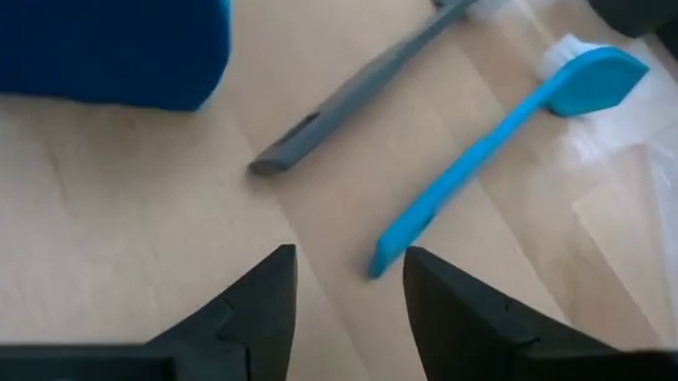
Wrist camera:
Point column 316, row 173 and point column 604, row 42: which of them is farther from the lens?
(A) point column 604, row 42
(B) point column 316, row 173
Answer: A
Point column 434, row 78 and point column 41, row 332: which of them is farther from the lens?
(A) point column 41, row 332
(B) point column 434, row 78
Answer: B
Point column 580, row 108 and point column 241, row 240: which of them is farther from the lens?
(A) point column 241, row 240
(B) point column 580, row 108
Answer: B
how far away is point column 590, row 176 from the camera in this shot
(A) 57 in
(B) 16 in
(C) 9 in
(D) 31 in
Answer: C
What's the as-the-crow-flies distance from point column 604, row 42 to point column 241, row 240?
(A) 12 in
(B) 7 in
Answer: A
What's the length of the vector from point column 316, row 173 to point column 41, row 332?
(A) 8 in
(B) 16 in
(C) 4 in
(D) 32 in
Answer: C
Using depth, how far is point column 434, row 78 from point column 580, row 108? A rough figure will do.
Answer: 4 in.
